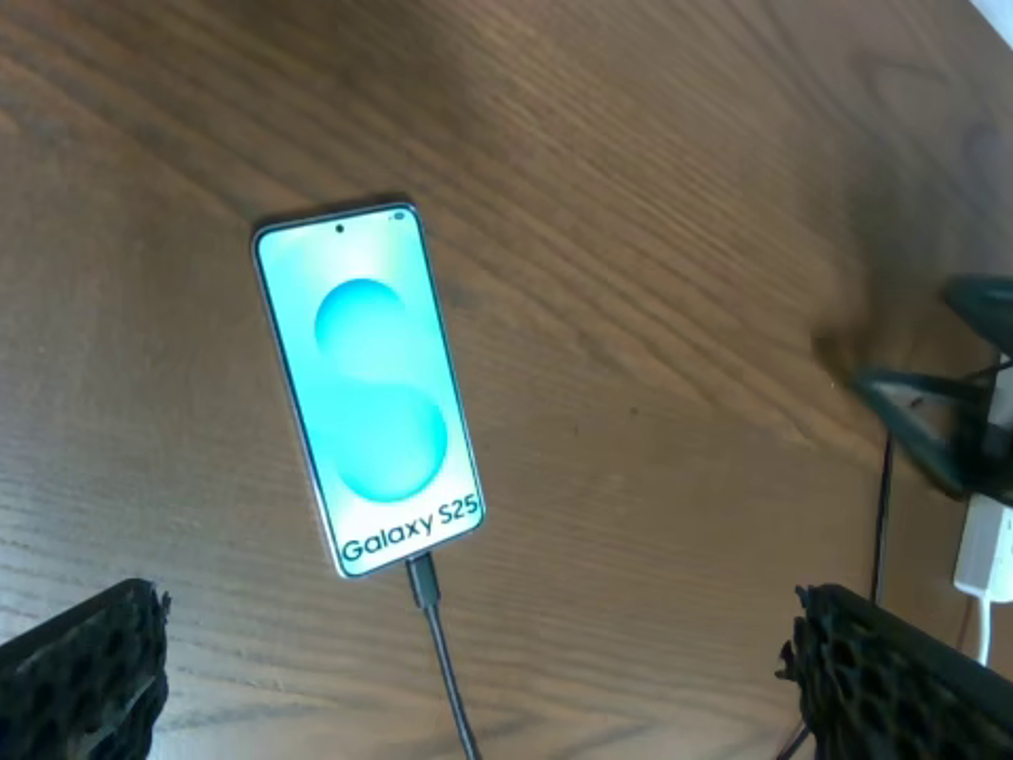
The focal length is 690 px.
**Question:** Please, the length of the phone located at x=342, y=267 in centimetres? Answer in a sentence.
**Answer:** The object referred to as the phone located at x=342, y=267 is roughly 14.6 centimetres long.

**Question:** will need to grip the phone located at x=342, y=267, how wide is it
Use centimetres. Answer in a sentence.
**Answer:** The phone located at x=342, y=267 has a width of 7.1 centimetres.

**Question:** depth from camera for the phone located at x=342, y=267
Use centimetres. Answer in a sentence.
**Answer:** The phone located at x=342, y=267 sits 27.5 centimetres from the camera.

